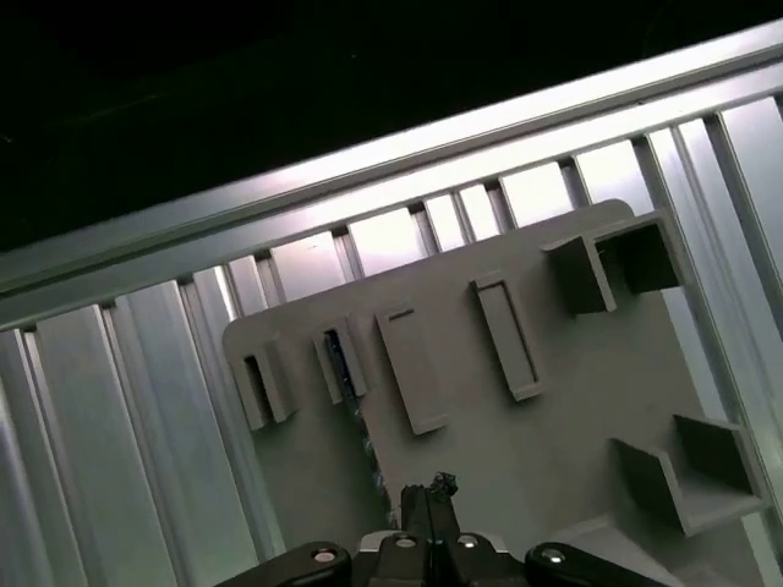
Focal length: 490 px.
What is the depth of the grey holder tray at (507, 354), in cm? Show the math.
True size ≈ 20.6 cm
Edge pixels: (280, 522), (692, 389)
Apparent size = √((692 − 280)² + (522 − 389)²) = 433 px
Depth = focal length × true size / apparent size = 490 × 20.6 / 433 = 23.3 cm
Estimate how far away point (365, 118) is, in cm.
97.4
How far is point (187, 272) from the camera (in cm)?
23.4
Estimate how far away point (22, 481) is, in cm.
22.7
